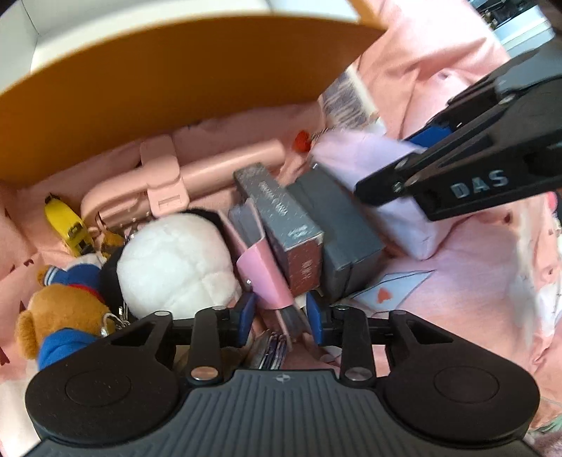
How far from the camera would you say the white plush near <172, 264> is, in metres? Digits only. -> 0.145
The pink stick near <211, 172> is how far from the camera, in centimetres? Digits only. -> 19.7
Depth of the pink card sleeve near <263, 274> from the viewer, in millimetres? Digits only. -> 153
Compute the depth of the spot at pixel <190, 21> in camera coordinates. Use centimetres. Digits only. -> 8.2
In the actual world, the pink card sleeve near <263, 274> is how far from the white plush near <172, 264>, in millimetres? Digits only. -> 55
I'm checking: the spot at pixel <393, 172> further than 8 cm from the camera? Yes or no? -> Yes
